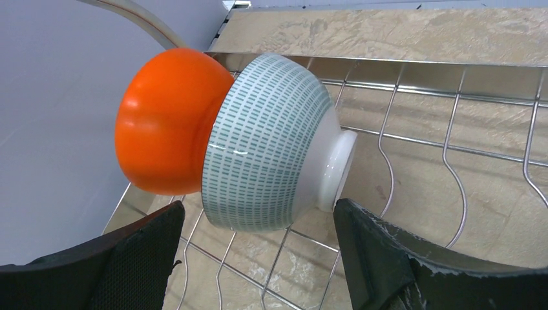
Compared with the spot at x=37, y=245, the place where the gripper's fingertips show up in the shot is higher.
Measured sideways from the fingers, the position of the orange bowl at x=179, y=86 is 5 cm left.
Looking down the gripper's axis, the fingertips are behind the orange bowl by 6 cm.
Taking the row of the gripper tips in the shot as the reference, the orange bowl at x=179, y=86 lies above it.
